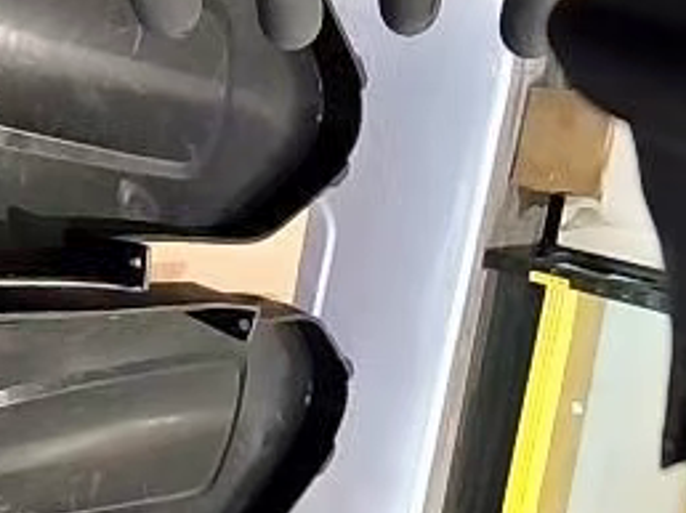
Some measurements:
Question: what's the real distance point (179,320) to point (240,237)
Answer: Point (240,237) lies at a distance from point (179,320) of about 0.048 m.

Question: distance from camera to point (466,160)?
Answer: Along the camera's viewing axis, point (466,160) is 0.432 m out.

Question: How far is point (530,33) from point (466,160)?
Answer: Measured in 3D, the distance from point (530,33) to point (466,160) is 0.282 m.

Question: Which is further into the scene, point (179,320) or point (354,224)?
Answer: Measured from the camera, the farther of point (179,320) and point (354,224) is point (354,224).

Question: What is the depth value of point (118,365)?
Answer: The camera is separated from point (118,365) by 0.328 m.

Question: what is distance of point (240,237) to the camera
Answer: Relative to the camera, point (240,237) sits at a depth of 0.370 m.

